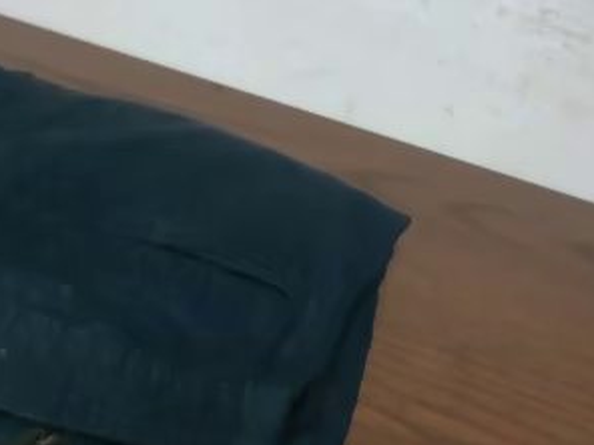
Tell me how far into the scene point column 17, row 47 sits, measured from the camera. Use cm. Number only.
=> 57.4
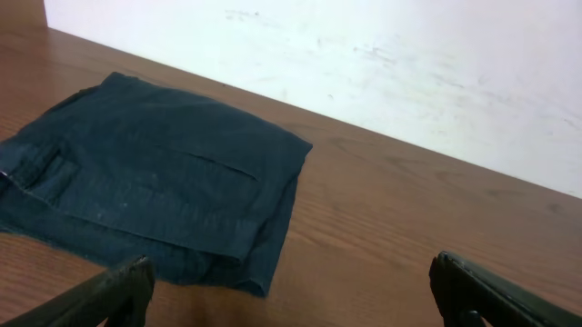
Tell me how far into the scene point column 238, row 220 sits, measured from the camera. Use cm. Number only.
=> 27.0
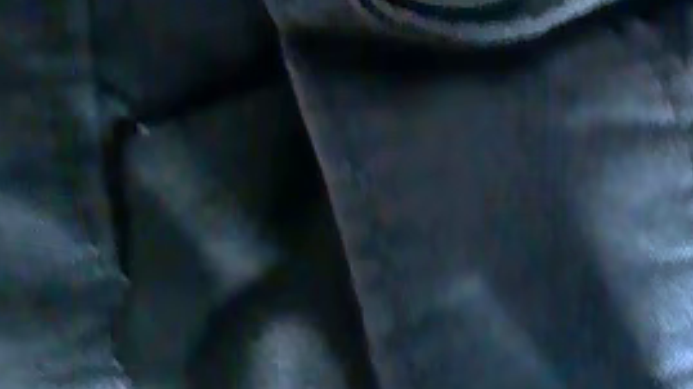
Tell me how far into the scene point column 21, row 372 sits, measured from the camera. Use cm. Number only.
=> 10.1
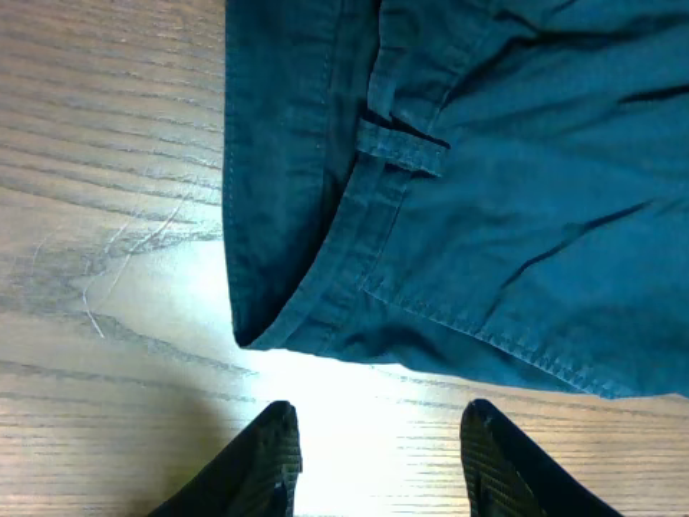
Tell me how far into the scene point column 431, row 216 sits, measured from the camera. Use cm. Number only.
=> 19.5
